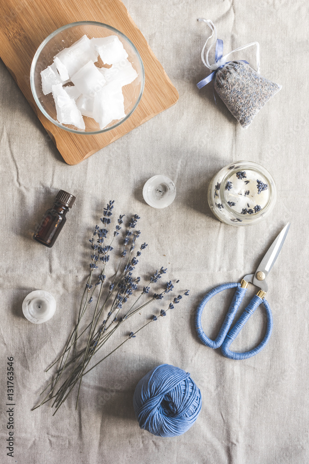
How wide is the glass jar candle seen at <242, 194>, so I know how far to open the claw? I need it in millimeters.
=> 70
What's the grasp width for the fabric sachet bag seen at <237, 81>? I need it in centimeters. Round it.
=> 6
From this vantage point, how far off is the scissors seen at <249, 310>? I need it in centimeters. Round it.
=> 49
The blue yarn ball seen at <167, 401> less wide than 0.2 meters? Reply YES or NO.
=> YES
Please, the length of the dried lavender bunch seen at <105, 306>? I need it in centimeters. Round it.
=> 25
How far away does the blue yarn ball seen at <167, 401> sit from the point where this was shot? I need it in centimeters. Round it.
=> 46
